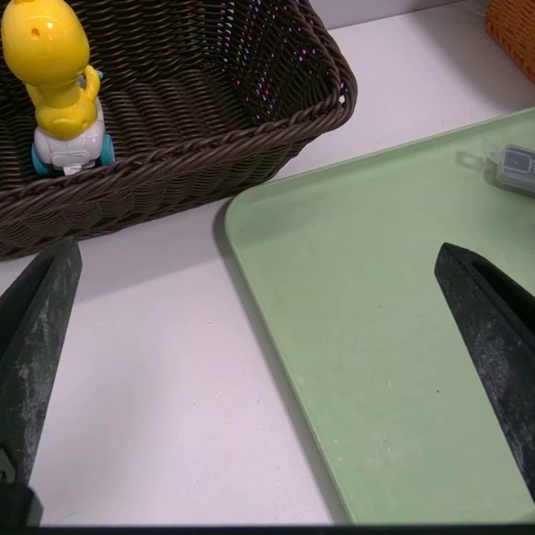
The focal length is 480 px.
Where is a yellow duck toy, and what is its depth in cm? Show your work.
Position in the image: (44, 34)
Edges: (21, 80), (88, 46)
Apparent size = sqrt((88 - 21)^2 + (80 - 46)^2) = 75 px
True size ≈ 4.6 cm
Distance from the camera = focal length * true size / apparent size = 480 * 4.6 / 75 = 29.4 cm
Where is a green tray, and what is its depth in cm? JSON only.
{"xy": [337, 231], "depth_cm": 35.6}
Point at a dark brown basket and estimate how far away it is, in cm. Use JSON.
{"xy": [229, 84], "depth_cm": 41.4}
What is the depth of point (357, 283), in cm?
33.6
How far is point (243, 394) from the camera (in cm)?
30.1
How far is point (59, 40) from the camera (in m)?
0.28
